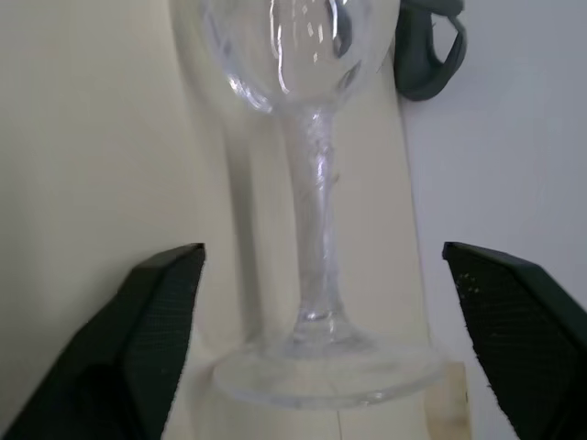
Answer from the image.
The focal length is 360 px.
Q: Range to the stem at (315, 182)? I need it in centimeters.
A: 12.3 centimeters, roughly.
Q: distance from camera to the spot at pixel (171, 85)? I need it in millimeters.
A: 119 millimeters from the camera.
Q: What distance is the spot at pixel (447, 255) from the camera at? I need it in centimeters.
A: 10.3 centimeters from the camera.
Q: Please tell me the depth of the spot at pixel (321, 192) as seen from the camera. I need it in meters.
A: 0.127 meters, roughly.
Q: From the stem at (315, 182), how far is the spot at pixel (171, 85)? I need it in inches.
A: Estimated: 2.3 inches.
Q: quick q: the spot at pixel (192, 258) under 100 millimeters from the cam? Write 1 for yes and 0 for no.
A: 1
